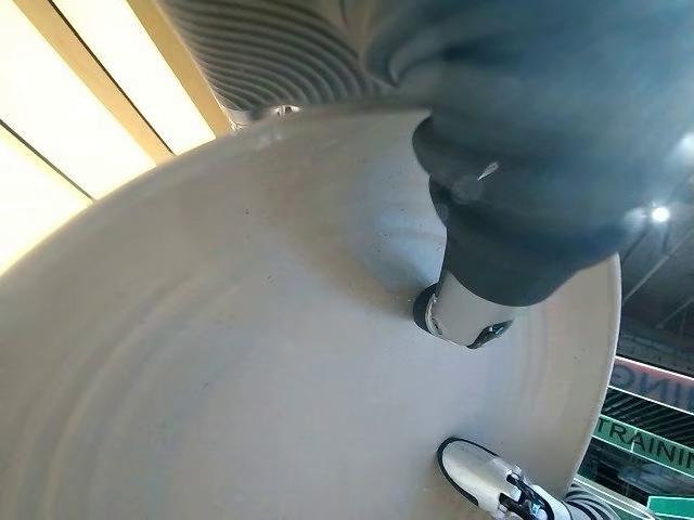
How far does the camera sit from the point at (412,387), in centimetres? ~13.8 cm
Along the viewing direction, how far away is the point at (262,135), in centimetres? ~7.0 cm
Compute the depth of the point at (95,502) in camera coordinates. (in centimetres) ~9.6 cm
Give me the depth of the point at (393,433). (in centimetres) ~14.5 cm
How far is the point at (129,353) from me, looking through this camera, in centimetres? ~9.5 cm
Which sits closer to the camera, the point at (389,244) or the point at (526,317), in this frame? The point at (389,244)
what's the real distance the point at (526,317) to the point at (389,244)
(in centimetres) ~6.7 cm
